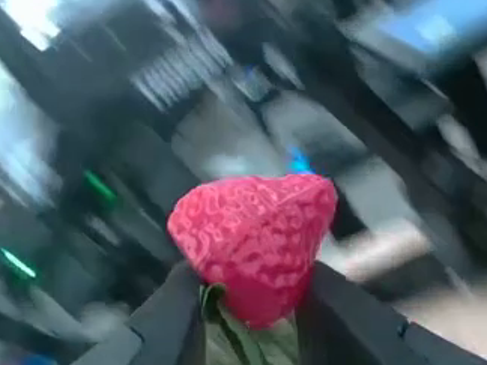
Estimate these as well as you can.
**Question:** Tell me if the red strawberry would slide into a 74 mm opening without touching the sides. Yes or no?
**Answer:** yes

